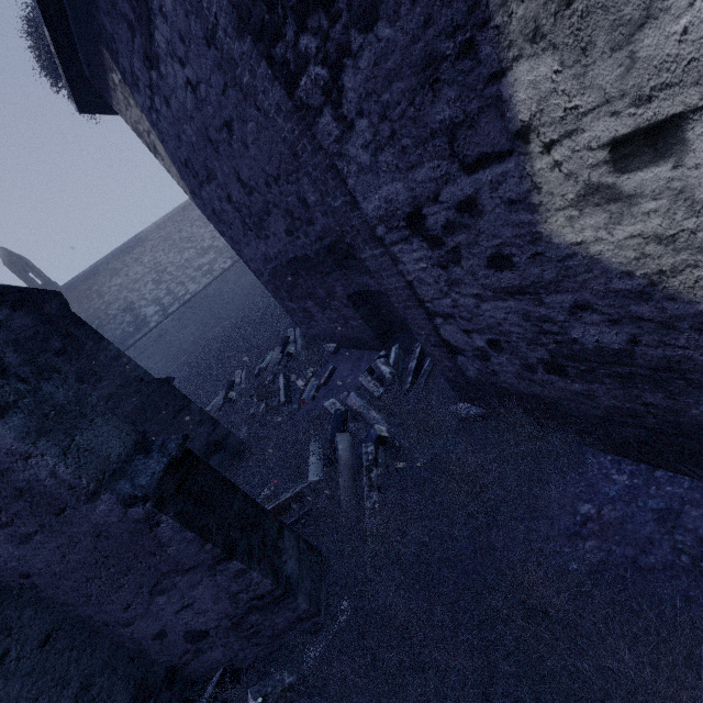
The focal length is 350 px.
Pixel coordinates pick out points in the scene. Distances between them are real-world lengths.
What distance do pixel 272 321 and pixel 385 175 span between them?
38.4ft

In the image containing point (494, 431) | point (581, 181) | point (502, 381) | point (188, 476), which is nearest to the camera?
point (581, 181)

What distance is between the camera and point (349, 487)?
13.0 feet

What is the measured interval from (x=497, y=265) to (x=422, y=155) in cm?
85

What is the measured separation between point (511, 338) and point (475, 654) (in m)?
2.19

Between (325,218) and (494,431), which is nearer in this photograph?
(494,431)

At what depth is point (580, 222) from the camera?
69.9 inches

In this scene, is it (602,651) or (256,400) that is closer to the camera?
(602,651)

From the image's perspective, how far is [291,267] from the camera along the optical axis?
6.80 m

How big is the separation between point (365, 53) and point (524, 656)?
3517mm

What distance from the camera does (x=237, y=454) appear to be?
6227 millimetres

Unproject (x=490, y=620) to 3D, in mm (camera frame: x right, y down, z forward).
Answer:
(930, 1798, 2354)

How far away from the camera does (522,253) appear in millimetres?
2143

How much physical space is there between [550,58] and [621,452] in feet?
9.24

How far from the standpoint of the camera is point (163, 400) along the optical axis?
18.2 ft

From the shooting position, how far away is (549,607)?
213 centimetres

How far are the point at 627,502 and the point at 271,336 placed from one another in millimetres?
10285

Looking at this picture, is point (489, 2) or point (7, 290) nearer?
point (489, 2)

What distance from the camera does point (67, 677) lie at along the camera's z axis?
2.52 m

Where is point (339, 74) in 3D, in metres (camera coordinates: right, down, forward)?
(-0.07, -1.68, 2.13)

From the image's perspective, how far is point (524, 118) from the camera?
1.61 meters

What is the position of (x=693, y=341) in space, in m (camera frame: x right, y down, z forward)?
(1.76, -0.05, 1.81)

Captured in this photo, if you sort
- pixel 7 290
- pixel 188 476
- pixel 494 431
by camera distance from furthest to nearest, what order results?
pixel 7 290
pixel 494 431
pixel 188 476
